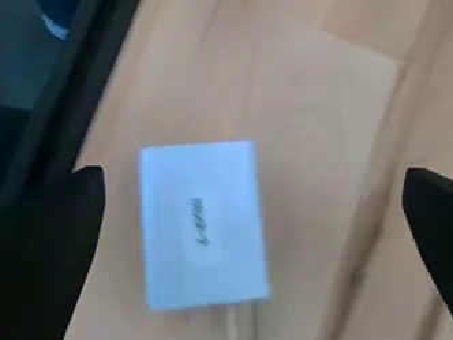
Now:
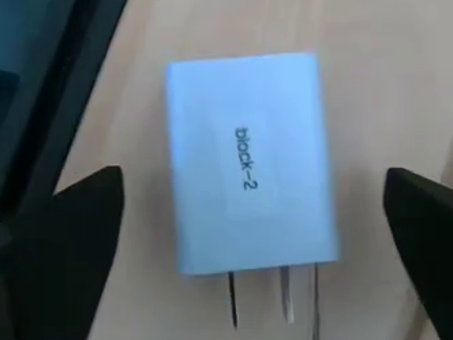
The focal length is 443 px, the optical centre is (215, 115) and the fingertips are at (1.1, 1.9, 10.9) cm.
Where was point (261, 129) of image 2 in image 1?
[212, 200]
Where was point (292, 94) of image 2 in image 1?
[236, 174]
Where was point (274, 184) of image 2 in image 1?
[221, 241]
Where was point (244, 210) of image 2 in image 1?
[197, 260]
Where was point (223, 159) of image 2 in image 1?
[181, 221]
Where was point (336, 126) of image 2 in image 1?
[269, 190]
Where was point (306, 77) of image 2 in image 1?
[246, 160]
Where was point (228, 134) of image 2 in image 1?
[186, 203]
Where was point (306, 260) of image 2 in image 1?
[243, 298]
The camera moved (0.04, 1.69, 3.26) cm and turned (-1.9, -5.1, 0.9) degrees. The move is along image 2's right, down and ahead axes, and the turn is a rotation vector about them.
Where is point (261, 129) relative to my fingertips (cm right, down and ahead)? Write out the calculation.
Match in image 1: (212, 200)
Lens distortion: small
Corrected for the turn = (212, 200) rotated by (1.9, 5.1, -0.9) degrees = (253, 185)
Parallax in y = 185 - 129 = 56 px
Pixels from centre = 185 - 115 = 70 px
Depth = (focal length * move down - pixels from centre * move ahead) / parallax = (443 * 1.69 - 70 * 3.26) / 56 = (748.67 - 228.2) / 56 = 520.47 / 56 = 9.3 cm
Right of the camera = (x - centre x) * depth / focal length = (261 - 215) * 9.3 / 443 = 1.0 cm
Down from the camera = (y - centre y) * depth / focal length = (129 - 115) * 9.3 / 443 = 0.3 cm
From the fingertips = (right, down, depth) - fingertips = (1.0, 0.3, 9.3) - (1.1, 1.9, 10.9) = (-0.1, -1.6, -1.6) cm
Between the fingers? no
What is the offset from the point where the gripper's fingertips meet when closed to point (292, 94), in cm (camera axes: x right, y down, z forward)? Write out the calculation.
Match in image 1: (236, 174)
Lens distortion: small
Corrected for the turn = (236, 174) rotated by (1.9, 5.1, -0.9) degrees = (276, 159)
Parallax in y = 159 - 94 = 65 px
Pixels from centre = 159 - 115 = 44 px
Depth = (focal length * move down - pixels from centre * move ahead) / parallax = (443 * 1.69 - 44 * 3.26) / 65 = (748.67 - 143.44) / 65 = 605.23 / 65 = 9.3 cm
Right of the camera = (x - centre x) * depth / focal length = (292 - 215) * 9.3 / 443 = 1.6 cm
Down from the camera = (y - centre y) * depth / focal length = (94 - 115) * 9.3 / 443 = -0.4 cm
From the fingertips = (right, down, depth) - fingertips = (1.6, -0.4, 9.3) - (1.1, 1.9, 10.9) = (0.5, -2.3, -1.6) cm
Between the fingers? no
